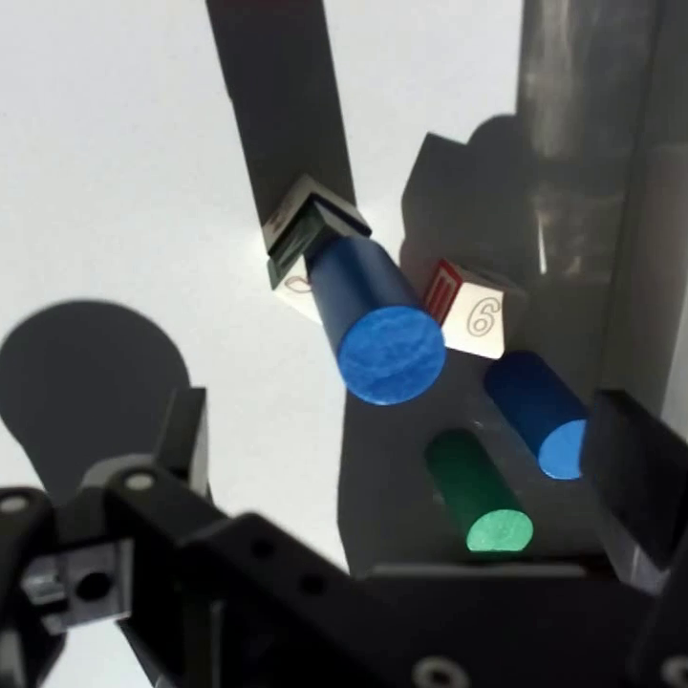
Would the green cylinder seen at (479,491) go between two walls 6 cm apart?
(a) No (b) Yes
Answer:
b
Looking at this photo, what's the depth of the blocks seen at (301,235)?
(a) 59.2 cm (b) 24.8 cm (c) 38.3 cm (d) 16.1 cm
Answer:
b
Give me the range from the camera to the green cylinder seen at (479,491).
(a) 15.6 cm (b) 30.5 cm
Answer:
b
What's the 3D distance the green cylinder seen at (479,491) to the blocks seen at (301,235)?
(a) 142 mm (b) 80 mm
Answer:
a
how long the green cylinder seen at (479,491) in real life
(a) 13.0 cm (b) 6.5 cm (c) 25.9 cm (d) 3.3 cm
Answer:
b
